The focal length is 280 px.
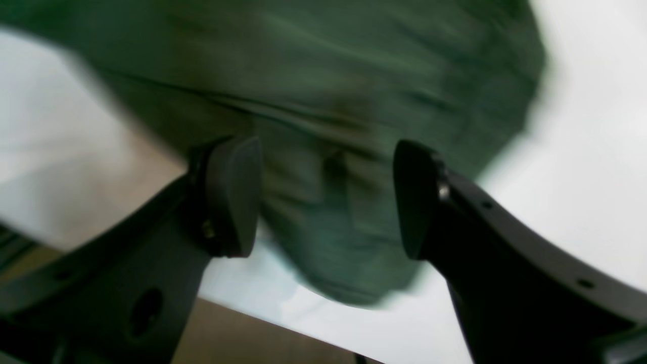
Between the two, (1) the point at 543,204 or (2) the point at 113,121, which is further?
(1) the point at 543,204

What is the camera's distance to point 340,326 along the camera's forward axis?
23.3 cm

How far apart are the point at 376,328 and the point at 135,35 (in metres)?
0.267

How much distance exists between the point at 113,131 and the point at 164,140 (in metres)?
0.029

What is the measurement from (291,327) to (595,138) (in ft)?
0.955

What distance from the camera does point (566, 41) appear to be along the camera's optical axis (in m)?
0.195

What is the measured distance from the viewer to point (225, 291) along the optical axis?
0.680ft

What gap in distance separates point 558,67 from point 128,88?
28.6 cm

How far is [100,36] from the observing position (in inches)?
5.93

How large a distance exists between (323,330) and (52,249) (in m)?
0.202

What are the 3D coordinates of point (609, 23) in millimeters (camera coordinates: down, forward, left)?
(-117, 198, -209)

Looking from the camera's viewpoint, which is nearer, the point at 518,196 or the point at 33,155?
the point at 33,155

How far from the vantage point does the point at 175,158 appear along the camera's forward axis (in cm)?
17.3

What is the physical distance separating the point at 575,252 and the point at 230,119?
31.5 cm

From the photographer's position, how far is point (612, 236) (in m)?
0.253

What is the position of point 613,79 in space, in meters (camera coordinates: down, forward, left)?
(-0.080, 0.211, -0.225)

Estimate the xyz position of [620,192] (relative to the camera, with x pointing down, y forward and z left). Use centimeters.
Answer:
(0.9, 24.1, -26.3)

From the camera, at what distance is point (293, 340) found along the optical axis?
231 millimetres

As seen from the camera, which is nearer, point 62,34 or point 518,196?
point 62,34

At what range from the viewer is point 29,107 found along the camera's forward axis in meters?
0.156

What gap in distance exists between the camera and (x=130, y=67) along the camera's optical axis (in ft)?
0.480
